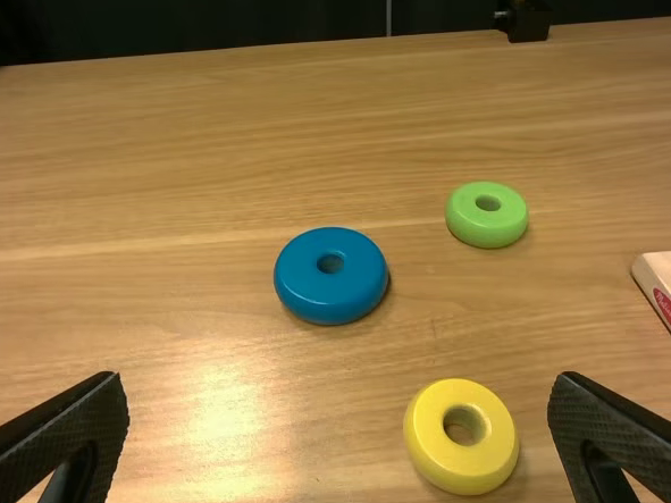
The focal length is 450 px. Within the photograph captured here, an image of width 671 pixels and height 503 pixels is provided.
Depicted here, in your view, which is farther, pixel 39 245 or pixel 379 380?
pixel 39 245

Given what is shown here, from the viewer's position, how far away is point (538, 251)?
0.286 meters

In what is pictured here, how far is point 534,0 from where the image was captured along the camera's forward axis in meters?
0.533

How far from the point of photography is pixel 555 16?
589mm

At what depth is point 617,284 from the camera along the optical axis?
265 millimetres

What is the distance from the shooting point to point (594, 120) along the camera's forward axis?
1.304 ft

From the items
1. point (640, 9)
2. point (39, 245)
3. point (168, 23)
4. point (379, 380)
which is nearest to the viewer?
point (379, 380)

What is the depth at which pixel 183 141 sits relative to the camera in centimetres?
40.1

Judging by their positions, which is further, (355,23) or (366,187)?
(355,23)

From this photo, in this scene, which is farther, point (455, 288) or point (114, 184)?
point (114, 184)

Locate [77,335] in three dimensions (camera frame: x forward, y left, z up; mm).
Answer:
(254, 149, -49)

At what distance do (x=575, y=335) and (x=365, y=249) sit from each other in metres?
0.124

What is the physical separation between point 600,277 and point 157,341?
0.264 m

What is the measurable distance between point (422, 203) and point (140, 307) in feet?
0.666

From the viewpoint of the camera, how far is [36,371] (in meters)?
0.238

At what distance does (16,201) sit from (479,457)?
1.236 ft

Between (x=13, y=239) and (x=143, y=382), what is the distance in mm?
176

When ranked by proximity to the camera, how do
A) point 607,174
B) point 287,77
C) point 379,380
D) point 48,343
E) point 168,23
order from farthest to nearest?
point 168,23 → point 287,77 → point 607,174 → point 48,343 → point 379,380

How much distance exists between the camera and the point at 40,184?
1.193ft

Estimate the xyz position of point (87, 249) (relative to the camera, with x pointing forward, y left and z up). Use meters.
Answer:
(0.306, 0.173, 0.002)

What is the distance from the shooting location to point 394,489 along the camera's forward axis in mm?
190

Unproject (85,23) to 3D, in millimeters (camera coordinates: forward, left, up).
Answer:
(585, 337, 308)
